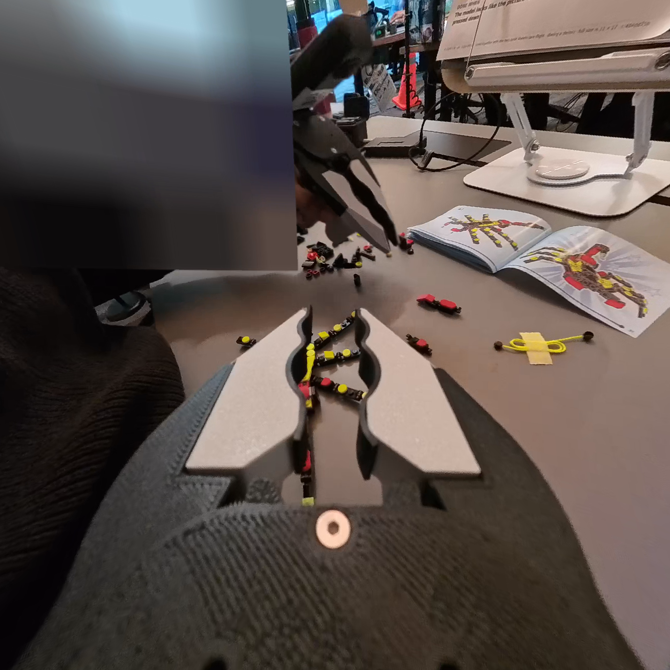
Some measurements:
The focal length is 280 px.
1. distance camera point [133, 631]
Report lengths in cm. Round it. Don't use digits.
four centimetres
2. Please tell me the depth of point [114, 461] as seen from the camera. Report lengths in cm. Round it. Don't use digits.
eighteen centimetres
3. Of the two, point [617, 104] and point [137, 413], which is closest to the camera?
point [137, 413]
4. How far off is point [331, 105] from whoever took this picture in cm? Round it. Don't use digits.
ninety-three centimetres
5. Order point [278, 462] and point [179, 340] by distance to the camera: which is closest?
point [278, 462]
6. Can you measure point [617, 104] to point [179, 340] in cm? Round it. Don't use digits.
two hundred twenty-two centimetres
